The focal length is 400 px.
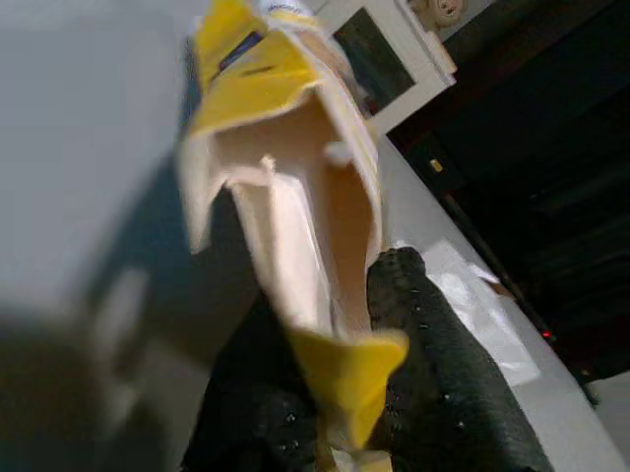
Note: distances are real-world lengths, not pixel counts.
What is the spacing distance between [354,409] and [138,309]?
57mm

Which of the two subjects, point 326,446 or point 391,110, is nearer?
point 326,446

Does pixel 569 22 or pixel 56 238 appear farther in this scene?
pixel 569 22

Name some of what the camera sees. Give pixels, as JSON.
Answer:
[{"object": "packet", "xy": [296, 197]}]

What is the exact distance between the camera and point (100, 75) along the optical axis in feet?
0.412

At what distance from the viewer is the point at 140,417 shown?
77 millimetres

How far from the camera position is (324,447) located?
0.209 feet

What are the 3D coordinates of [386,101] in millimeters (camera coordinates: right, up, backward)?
(198, 345, -1050)

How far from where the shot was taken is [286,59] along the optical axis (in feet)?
0.317

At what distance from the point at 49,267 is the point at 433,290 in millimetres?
78

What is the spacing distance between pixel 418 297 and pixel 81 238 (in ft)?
0.247

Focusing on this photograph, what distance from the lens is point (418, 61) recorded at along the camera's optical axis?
0.962m

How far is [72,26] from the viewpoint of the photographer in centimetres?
12.8

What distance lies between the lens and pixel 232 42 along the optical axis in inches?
6.30

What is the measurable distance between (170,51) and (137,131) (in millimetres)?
62

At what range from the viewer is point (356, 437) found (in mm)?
63

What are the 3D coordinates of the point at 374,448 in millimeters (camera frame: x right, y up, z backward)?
(10, -35, -64)

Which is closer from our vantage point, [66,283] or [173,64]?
[66,283]
